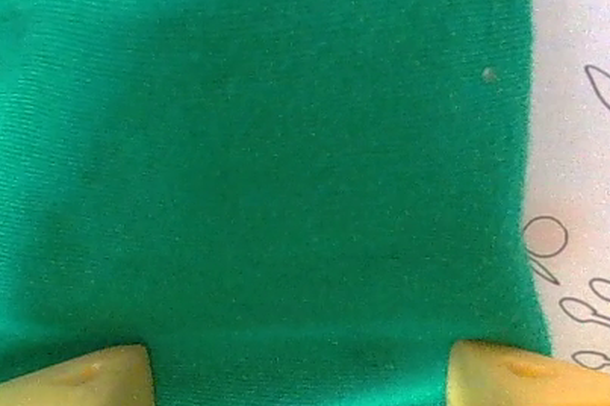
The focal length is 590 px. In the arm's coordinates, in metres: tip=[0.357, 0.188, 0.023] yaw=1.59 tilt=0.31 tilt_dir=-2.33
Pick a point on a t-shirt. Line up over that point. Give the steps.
T-shirt: pixel (185, 55)
Spot straight below the gripper: (302, 370)
Error right in the image ≈ -0.015 m
Error up in the image ≈ 0.049 m
Image right, in the arm's axes = (cos(yaw), sin(yaw)) = (cos(1.59), sin(1.59)) = (-0.019, 1.000)
Image up, in the arm's axes = (-sin(yaw), cos(yaw)) = (-1.000, -0.019)
Move = error right × image right + error up × image up = -0.015 × (-0.019, 1.000) + 0.049 × (-1.000, -0.019) = (-0.049, -0.016) m
Goal = tip + move = (0.357, 0.188) + (-0.049, -0.016) = (0.308, 0.172) m
Distance to move = √((-0.049)² + (-0.016)²) = 0.052 m
Lined up to begin with (within 0.02 m)? 0.052 ≥ 0.02, so no
